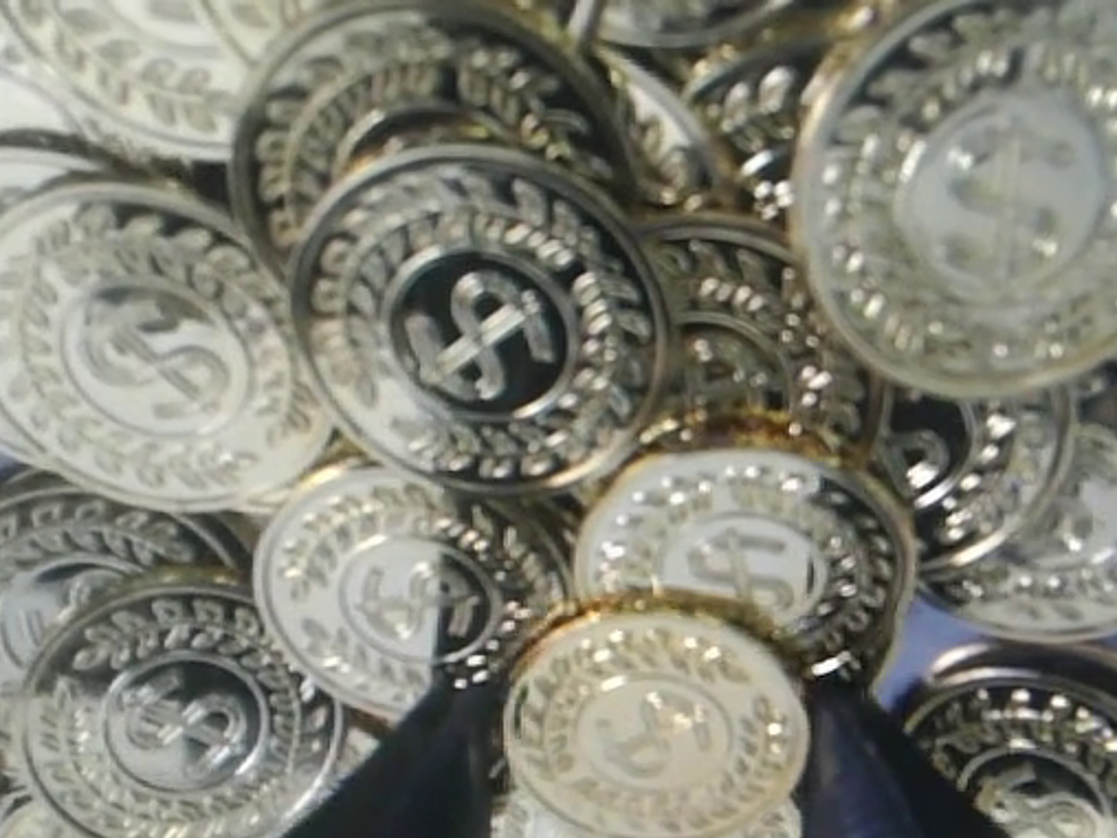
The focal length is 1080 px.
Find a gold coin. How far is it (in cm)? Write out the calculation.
Location: (654, 722)
Edges: (504, 728), (808, 728)
Size in pixels = 808 - 504 = 304 px
Physical size ≈ 3.2 cm
Depth = focal length · physical size / size in pixels = 1080 · 3.2 / 304 = 11.4 cm
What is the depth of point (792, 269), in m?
0.095
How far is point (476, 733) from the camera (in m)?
0.105
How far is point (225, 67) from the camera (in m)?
0.090
